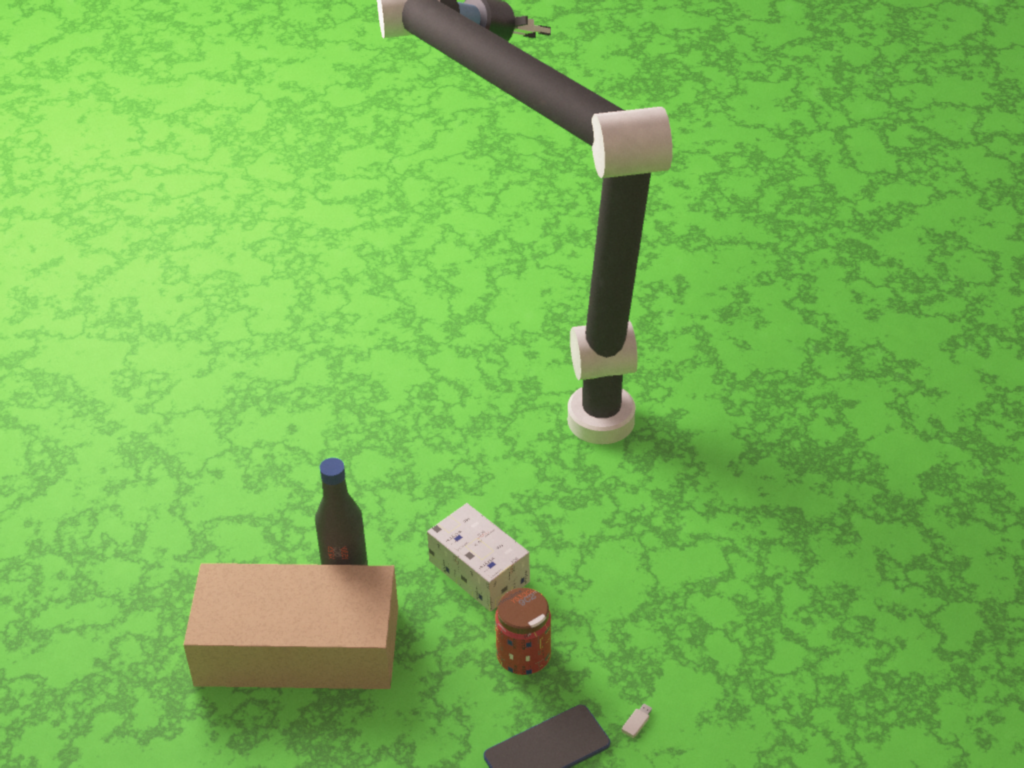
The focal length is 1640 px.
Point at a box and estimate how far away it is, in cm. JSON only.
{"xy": [478, 556], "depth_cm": 210.4}
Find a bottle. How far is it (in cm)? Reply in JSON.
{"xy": [339, 519], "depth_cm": 202.3}
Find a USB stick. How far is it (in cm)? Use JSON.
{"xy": [637, 721], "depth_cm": 198.5}
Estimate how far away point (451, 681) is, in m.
2.039
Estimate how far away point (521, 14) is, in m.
3.151
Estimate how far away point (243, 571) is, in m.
2.060
